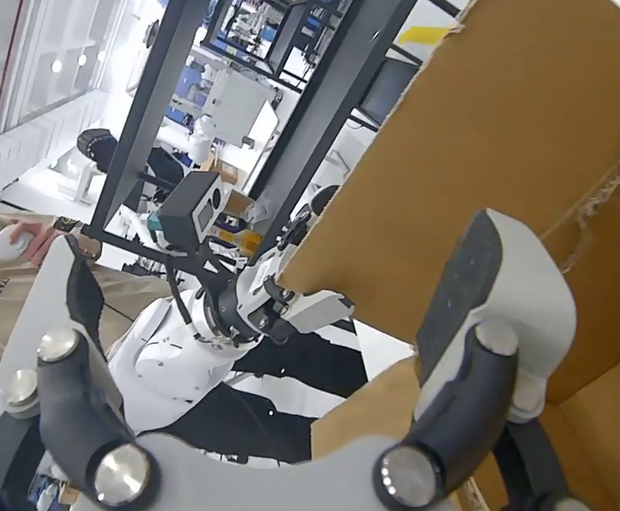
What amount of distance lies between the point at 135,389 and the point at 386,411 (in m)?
0.26

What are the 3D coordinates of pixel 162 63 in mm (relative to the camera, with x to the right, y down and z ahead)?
(-238, -300, 560)

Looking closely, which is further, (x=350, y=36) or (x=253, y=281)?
(x=350, y=36)

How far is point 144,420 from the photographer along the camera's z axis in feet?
1.40

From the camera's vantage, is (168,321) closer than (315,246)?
No

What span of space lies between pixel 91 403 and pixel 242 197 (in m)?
0.86

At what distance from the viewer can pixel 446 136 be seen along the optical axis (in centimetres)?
19.6

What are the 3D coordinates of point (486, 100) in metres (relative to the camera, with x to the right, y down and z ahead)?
(0.087, -0.075, 0.184)

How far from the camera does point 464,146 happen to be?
0.20 m

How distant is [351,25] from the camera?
788 millimetres

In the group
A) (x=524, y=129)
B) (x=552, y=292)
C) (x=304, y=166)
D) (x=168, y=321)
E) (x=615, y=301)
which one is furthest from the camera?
(x=304, y=166)

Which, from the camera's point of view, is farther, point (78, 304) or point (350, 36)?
point (350, 36)

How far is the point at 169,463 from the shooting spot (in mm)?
65

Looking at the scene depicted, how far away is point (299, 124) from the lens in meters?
0.86

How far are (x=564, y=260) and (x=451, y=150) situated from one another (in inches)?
4.20

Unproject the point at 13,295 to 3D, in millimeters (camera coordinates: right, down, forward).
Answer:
(-622, 91, 778)

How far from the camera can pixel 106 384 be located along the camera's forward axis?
8.0cm

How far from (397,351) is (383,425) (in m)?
0.27

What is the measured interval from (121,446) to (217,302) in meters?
0.28

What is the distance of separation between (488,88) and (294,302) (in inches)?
6.75

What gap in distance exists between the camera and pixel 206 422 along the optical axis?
778 millimetres

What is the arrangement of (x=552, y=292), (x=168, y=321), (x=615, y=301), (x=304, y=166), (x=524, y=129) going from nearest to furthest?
1. (x=552, y=292)
2. (x=524, y=129)
3. (x=615, y=301)
4. (x=168, y=321)
5. (x=304, y=166)

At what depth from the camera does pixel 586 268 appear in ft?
0.81
